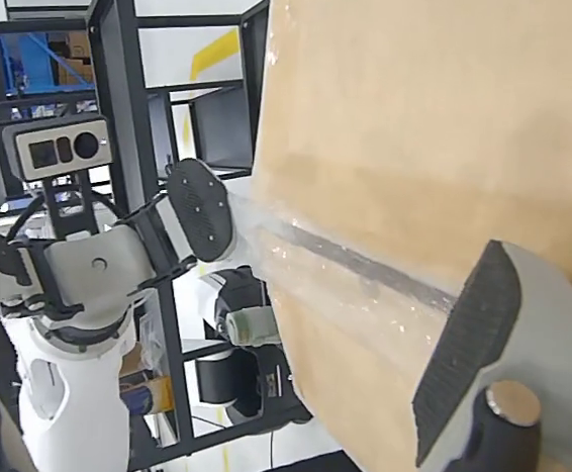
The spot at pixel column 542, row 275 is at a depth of 94 mm.
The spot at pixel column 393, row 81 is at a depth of 168 mm.
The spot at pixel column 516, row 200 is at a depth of 131 mm.
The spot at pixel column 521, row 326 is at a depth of 85 mm.
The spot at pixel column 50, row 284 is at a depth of 259 mm.
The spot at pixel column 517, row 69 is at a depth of 126 mm.
